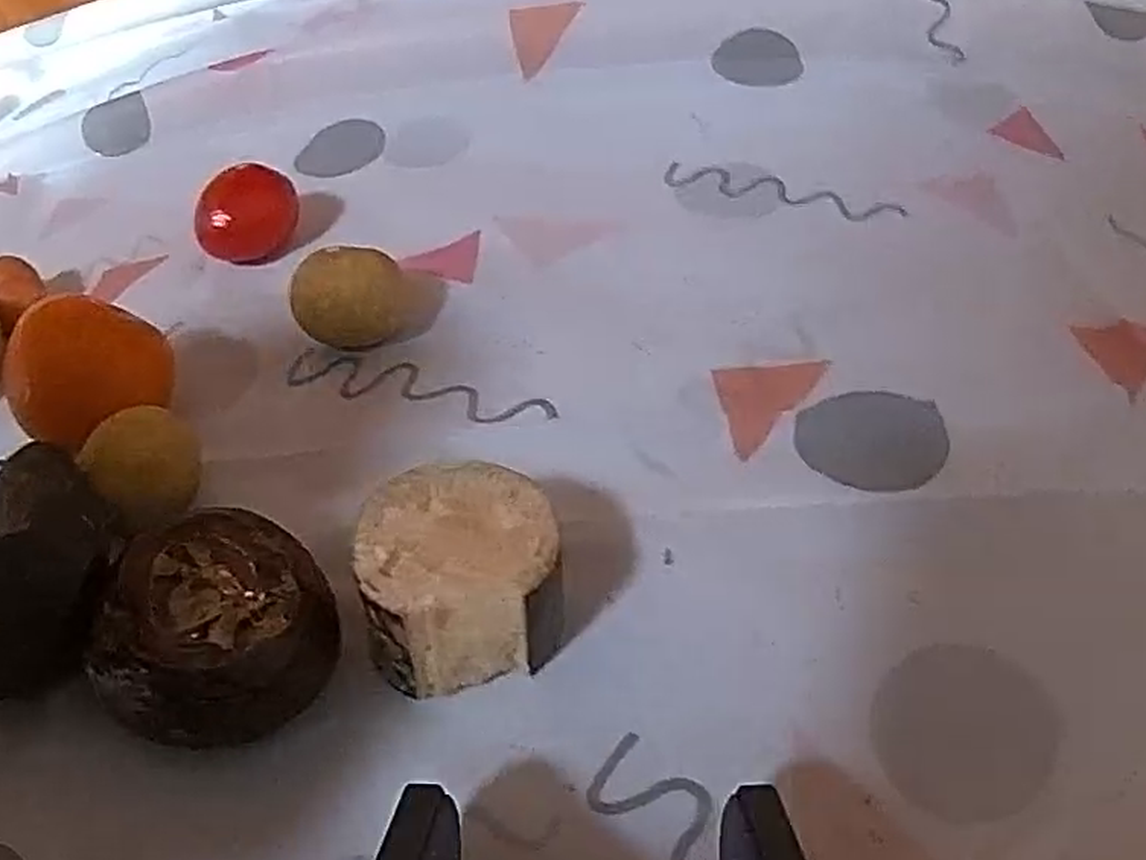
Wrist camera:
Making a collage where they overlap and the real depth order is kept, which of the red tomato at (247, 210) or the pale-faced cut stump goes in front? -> the pale-faced cut stump
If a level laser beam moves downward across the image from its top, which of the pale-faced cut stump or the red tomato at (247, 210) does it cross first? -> the red tomato
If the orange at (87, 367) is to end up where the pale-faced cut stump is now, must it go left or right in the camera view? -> right
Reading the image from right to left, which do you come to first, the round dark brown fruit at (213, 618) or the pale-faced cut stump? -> the pale-faced cut stump
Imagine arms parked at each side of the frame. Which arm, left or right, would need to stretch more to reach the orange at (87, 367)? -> right
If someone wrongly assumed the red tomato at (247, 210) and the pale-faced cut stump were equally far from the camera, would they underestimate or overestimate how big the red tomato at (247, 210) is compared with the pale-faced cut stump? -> underestimate
